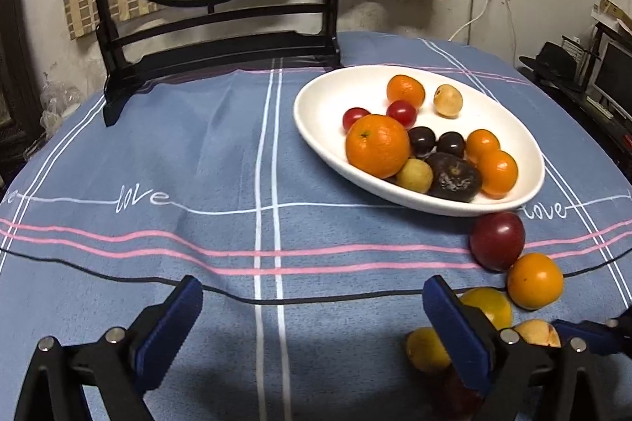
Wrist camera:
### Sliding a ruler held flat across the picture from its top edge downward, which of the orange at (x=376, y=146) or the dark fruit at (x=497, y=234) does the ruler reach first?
The orange

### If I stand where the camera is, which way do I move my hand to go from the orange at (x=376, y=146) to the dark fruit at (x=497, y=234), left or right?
Right

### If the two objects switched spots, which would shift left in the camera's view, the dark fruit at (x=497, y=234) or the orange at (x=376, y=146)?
The dark fruit

